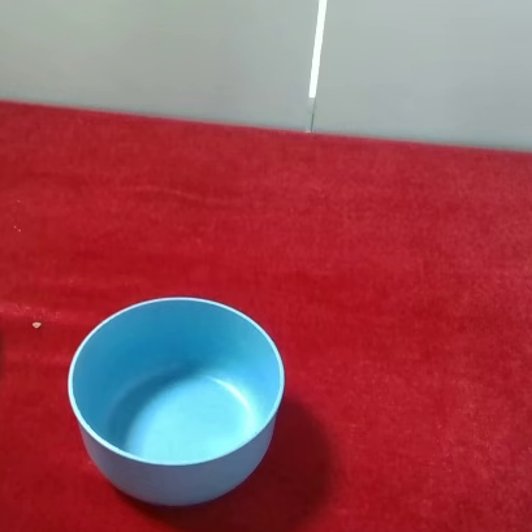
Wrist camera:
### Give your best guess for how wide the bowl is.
105 mm

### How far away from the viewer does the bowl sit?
459 mm

